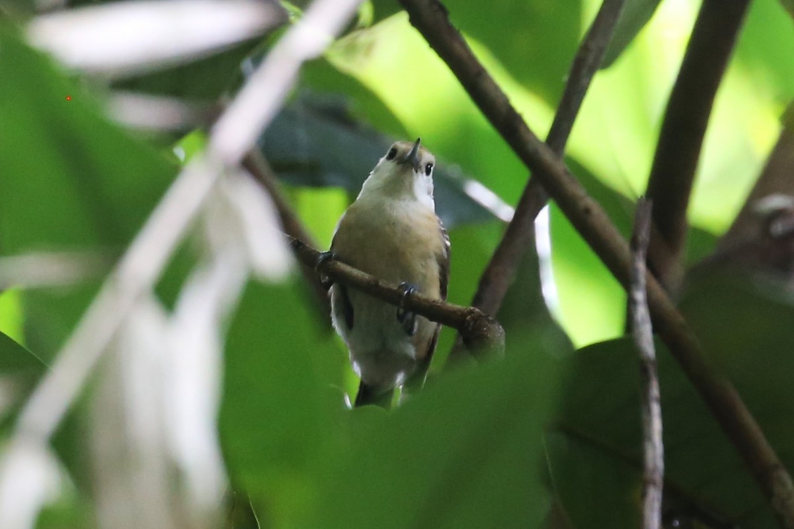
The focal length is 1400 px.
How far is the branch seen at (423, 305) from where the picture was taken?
45.7 cm
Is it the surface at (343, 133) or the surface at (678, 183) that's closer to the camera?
The surface at (678, 183)
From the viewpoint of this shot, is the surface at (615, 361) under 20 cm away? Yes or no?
No
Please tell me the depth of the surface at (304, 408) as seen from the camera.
33.3 cm
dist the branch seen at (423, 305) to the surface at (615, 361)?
6.7 cm
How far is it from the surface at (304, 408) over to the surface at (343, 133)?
32.9 cm
